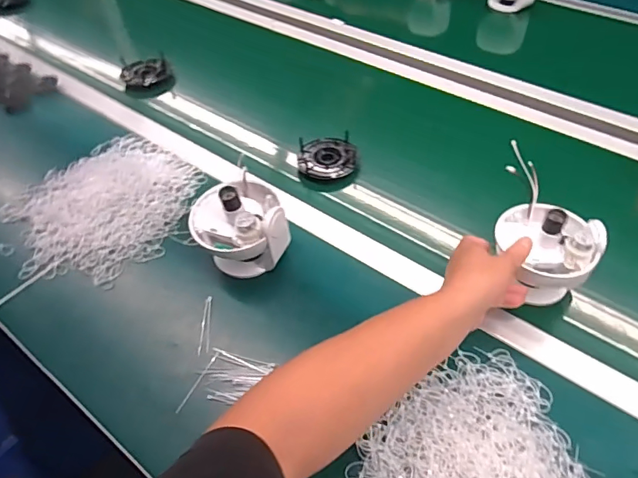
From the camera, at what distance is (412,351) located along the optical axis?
0.408m

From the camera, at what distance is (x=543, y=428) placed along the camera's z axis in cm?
45.2

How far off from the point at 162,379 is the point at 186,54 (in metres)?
1.550

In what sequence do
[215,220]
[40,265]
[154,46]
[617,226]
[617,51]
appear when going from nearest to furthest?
[215,220], [40,265], [617,226], [617,51], [154,46]

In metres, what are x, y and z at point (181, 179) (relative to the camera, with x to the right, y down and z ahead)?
(-0.217, -0.095, 0.760)

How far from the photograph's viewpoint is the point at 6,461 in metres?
0.973

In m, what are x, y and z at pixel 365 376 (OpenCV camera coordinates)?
(0.041, 0.117, 0.385)

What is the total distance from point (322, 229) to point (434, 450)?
0.319 meters

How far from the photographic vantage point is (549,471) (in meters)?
0.418

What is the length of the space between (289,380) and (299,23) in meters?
1.041

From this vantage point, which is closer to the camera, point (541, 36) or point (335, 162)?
point (335, 162)

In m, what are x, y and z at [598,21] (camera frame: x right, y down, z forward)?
(0.658, -0.511, 1.049)

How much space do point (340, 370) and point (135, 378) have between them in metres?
0.288

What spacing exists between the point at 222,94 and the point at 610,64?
129.6cm

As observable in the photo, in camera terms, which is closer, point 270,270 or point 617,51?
point 270,270

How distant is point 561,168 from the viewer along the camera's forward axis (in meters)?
0.924

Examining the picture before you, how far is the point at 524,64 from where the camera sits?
1.191 meters

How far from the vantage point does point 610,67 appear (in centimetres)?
107.3

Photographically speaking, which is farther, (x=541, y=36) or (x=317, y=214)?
(x=541, y=36)

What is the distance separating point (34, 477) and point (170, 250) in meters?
0.744

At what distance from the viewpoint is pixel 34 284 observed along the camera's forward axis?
0.648 meters

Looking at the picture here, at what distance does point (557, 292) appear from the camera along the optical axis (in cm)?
56.5

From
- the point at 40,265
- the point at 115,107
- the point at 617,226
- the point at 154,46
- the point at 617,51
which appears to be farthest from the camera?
the point at 154,46
